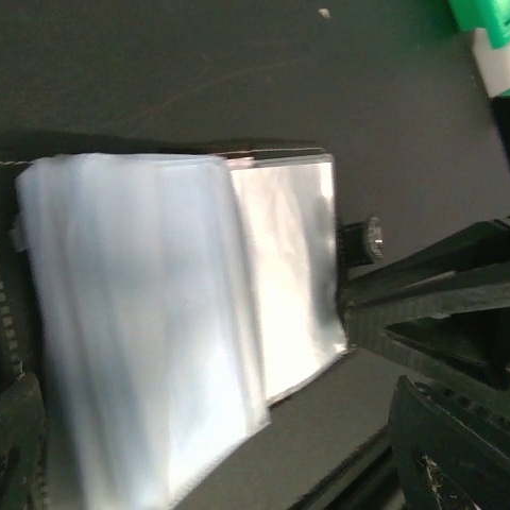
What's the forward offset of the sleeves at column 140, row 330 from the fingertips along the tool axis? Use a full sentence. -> Only counting the approach direction, the sleeves at column 140, row 330 is forward of the fingertip plane by 1.7 centimetres.
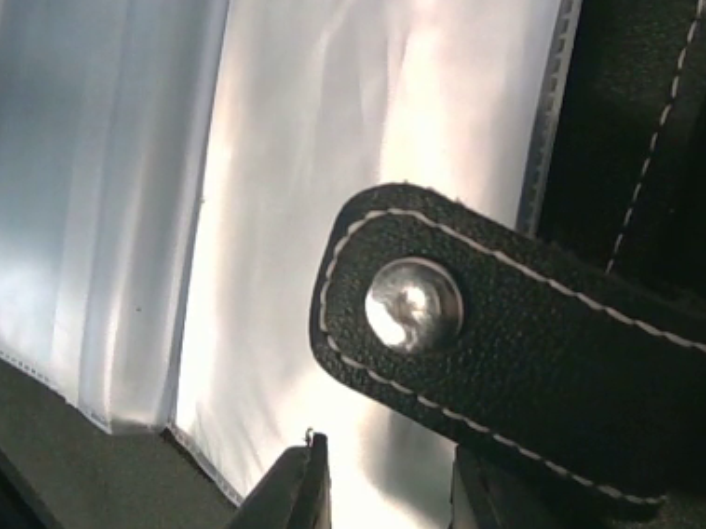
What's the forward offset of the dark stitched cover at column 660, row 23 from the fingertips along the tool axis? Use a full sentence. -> Only counting the approach direction, the dark stitched cover at column 660, row 23 is forward of the fingertip plane by 1.3 centimetres.
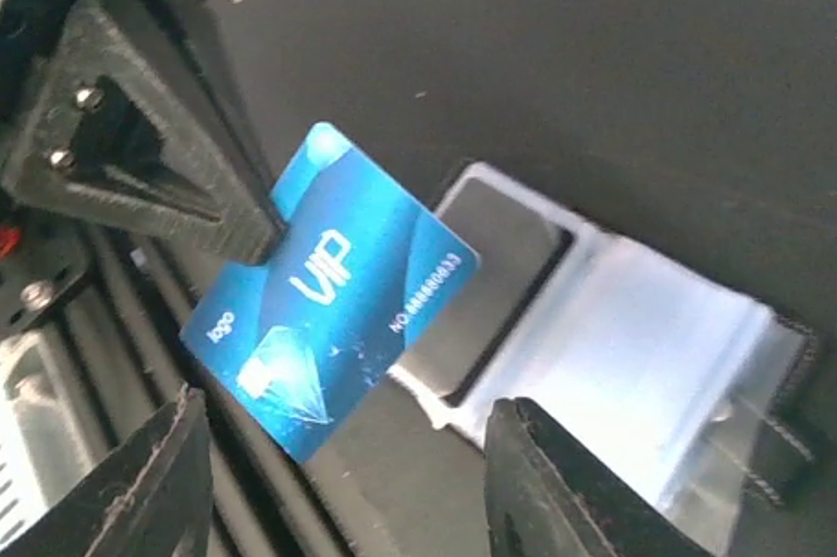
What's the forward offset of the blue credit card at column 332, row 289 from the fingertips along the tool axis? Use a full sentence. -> Only counting the approach direction, the blue credit card at column 332, row 289 is forward of the fingertip plane by 8.6 centimetres.
